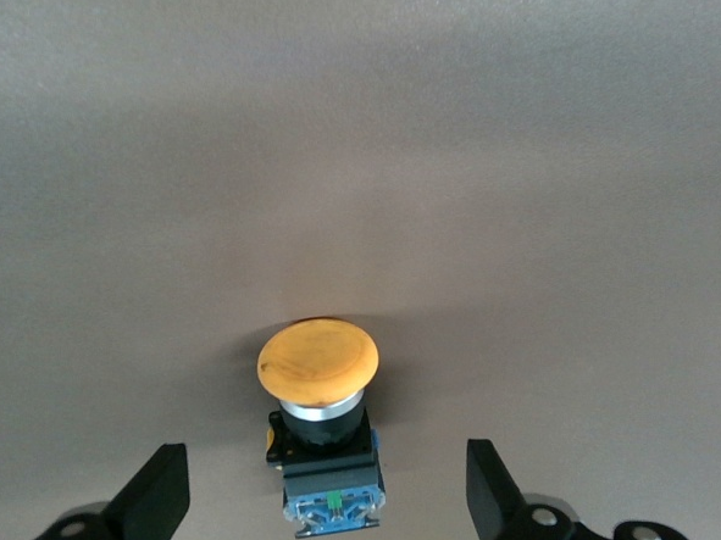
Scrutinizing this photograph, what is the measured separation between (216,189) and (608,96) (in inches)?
4.94

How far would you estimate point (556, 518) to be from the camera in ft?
0.34

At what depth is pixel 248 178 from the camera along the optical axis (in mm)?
144

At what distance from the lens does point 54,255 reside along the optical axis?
0.15 meters

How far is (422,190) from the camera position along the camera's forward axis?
15.3 centimetres

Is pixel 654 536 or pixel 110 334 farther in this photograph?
pixel 110 334

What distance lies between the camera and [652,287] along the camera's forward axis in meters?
0.18

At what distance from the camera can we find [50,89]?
0.13 meters

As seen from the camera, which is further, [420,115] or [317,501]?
[317,501]

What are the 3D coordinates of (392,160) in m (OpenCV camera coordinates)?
(0.010, -0.034, 0.148)

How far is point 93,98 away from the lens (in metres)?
0.13

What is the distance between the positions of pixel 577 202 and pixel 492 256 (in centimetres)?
3.4

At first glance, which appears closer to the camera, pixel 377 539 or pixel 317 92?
pixel 317 92

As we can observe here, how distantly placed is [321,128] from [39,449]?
15.9 centimetres

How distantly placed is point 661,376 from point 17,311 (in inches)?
9.75

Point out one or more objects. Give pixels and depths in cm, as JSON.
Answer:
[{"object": "yellow button", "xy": [317, 363], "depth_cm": 14.8}]

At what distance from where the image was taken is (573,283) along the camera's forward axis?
17.6 cm

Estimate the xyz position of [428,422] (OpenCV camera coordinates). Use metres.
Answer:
(0.028, 0.063, 0.196)
